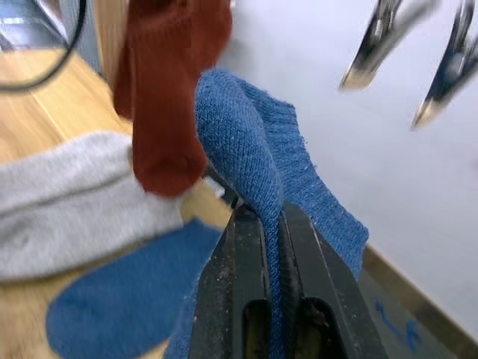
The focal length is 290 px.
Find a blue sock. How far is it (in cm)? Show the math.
Pixel: (120, 310)
Edges: (119, 259), (161, 341)
Size in the image = sqrt((161 - 119)^2 + (341 - 259)^2) = 92 px
Physical size: about 8.2 cm
Depth = focal length * physical size / size in the image = 290 * 8.2 / 92 = 25.8 cm
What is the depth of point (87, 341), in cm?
22.0
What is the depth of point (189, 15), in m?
0.212
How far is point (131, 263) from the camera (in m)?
0.268
